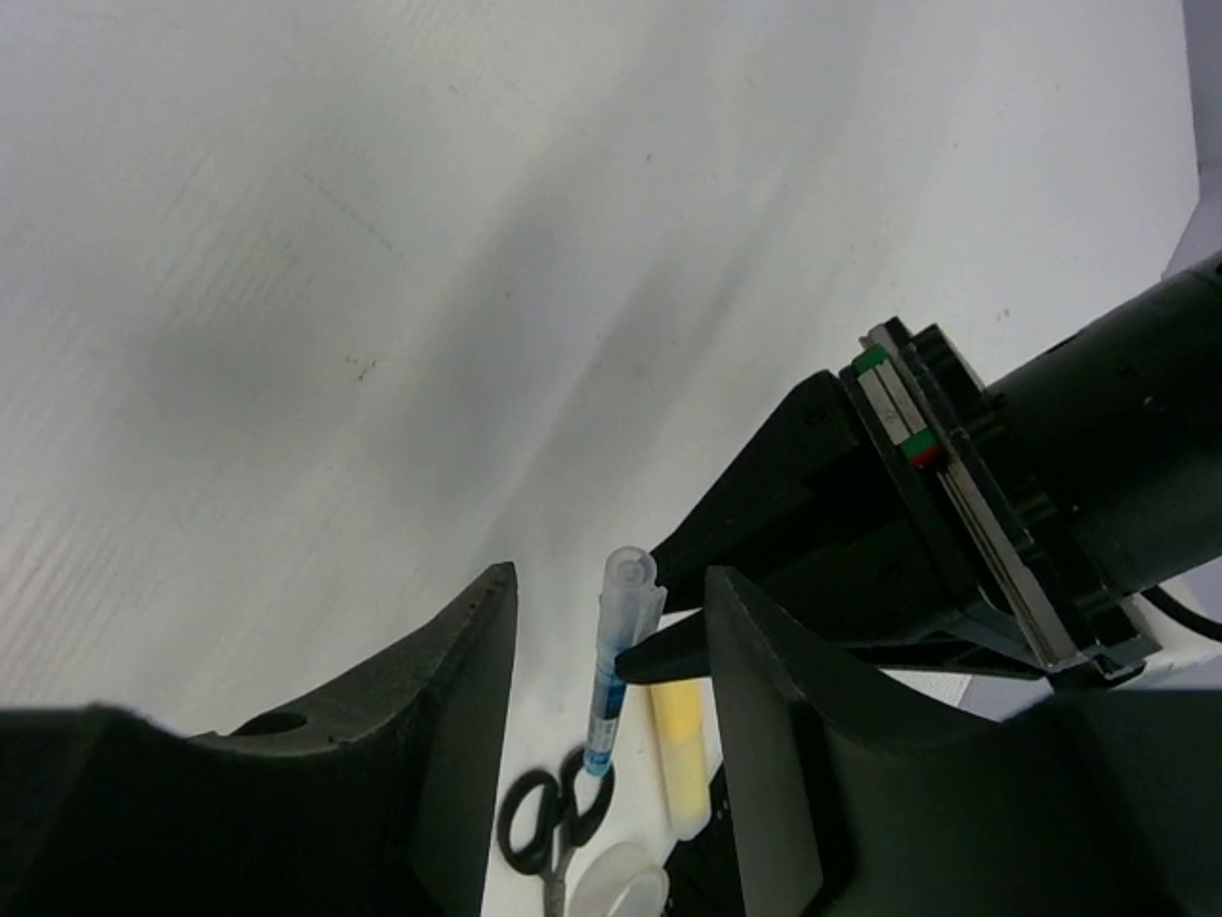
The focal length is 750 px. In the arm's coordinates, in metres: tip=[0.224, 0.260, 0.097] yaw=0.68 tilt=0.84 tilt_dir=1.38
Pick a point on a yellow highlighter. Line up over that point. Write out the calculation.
Yellow highlighter: pixel (676, 702)
Going straight down, the gripper lands at: (373, 447)
Gap right in the picture ≈ 0.118 m
Gap up in the picture ≈ -0.143 m
Picture right, in the arm's axes = (cos(yaw), sin(yaw)) = (cos(0.68), sin(0.68)) = (0.778, 0.629)
Picture up, in the arm's axes = (-sin(yaw), cos(yaw)) = (-0.629, 0.778)
Move = gap right * picture right + gap up * picture up = 0.118 * (0.778, 0.629) + (-0.143) * (-0.629, 0.778) = (0.182, -0.037) m
Target = tip + move = (0.224, 0.260) + (0.182, -0.037) = (0.406, 0.223) m
Length of the move = sqrt(0.182^2 + (-0.037)^2) = 0.186 m
Already lined up (within 0.02 m)? 0.186 >= 0.02, so no
